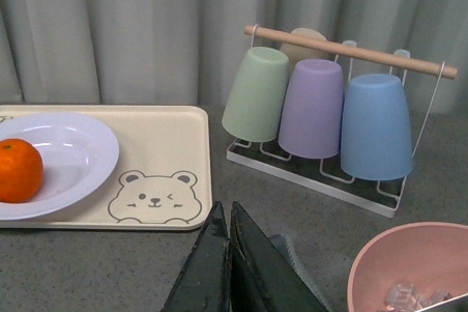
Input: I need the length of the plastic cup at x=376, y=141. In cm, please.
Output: 12.0 centimetres.
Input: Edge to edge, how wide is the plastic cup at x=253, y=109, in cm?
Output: 6.7 centimetres.
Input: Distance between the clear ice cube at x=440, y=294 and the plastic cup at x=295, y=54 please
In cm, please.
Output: 31.1 centimetres.
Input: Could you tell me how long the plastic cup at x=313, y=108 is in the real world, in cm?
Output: 12.0 centimetres.
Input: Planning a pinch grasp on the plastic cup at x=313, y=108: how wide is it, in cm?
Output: 6.6 centimetres.
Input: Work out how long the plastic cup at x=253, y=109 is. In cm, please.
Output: 12.3 centimetres.
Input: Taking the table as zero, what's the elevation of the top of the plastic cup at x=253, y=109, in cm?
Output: 16.7 centimetres.
